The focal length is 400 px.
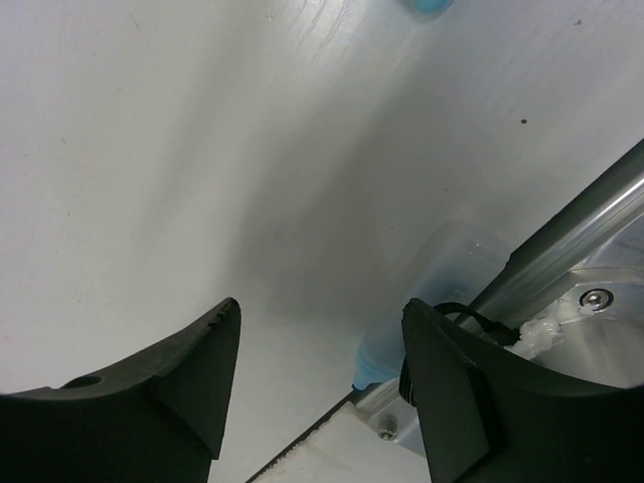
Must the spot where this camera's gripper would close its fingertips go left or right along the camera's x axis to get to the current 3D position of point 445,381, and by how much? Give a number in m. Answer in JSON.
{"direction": "right", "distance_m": 0.031}

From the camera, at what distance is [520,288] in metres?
0.150

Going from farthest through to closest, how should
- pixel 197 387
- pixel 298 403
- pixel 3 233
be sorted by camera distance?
pixel 298 403
pixel 3 233
pixel 197 387

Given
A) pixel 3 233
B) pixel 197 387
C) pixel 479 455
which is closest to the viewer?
pixel 479 455

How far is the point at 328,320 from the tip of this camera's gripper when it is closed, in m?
0.033

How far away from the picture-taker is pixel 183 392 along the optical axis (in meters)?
0.087

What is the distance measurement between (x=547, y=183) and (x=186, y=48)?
0.126 metres

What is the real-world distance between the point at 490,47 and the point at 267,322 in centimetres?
14.1

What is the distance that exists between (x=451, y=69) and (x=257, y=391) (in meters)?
0.183

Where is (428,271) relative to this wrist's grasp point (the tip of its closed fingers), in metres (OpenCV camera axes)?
(0.042, -0.013, 0.008)

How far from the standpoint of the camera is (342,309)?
0.175 metres

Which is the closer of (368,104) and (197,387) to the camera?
(197,387)

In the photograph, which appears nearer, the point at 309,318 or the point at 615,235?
the point at 615,235

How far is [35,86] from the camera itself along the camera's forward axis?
0.137 metres

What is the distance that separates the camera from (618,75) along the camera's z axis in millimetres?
112

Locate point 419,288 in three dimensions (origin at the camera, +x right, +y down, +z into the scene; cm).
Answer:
(3.8, 1.8, 16.1)

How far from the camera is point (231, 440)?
0.817 feet

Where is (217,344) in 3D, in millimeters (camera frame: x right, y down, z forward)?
(-32, 29, 114)

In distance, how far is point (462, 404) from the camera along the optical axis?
0.278 ft

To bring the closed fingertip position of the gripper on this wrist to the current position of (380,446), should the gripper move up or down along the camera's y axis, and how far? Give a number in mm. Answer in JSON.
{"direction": "down", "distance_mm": 72}

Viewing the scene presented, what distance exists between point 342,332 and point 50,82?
14.9 centimetres

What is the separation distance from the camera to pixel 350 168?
0.138 metres

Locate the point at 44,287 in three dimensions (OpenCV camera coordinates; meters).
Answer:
(-0.140, 0.021, 0.194)

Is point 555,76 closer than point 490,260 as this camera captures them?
Yes

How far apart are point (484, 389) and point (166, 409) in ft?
0.202

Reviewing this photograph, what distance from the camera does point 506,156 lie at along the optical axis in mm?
129

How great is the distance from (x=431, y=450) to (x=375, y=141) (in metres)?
0.095
